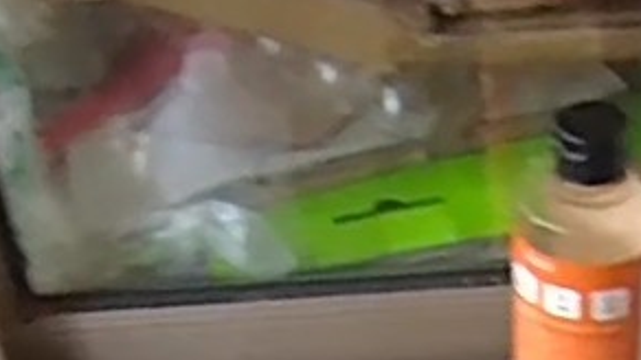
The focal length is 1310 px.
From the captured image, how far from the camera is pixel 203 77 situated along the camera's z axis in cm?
113.6

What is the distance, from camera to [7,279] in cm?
65.6

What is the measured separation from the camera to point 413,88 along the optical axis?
2.317ft

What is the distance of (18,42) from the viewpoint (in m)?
0.774

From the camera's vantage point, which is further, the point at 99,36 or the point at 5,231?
the point at 99,36

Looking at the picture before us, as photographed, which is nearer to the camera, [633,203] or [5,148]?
[633,203]

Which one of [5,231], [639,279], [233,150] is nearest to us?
[639,279]

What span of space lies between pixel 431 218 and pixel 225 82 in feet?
1.544

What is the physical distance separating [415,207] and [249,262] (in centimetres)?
9.2

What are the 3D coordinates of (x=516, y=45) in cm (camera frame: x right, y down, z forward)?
(10.2, -7.0, 68.0)

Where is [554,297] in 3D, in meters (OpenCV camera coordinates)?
(0.097, 0.049, 0.536)

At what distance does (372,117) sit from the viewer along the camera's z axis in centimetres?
70.3

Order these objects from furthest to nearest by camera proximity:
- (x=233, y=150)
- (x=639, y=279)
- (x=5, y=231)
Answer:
(x=233, y=150) → (x=5, y=231) → (x=639, y=279)

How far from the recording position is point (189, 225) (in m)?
0.689

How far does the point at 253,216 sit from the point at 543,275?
19.6 centimetres

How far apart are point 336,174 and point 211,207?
0.071 m

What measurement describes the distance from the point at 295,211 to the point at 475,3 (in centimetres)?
15.0

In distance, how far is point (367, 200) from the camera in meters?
0.697

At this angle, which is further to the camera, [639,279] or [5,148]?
[5,148]

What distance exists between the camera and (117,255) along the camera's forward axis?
0.707 m

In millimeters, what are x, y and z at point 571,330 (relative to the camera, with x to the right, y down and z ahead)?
(105, 63, 538)

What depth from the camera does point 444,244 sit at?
68.2 centimetres
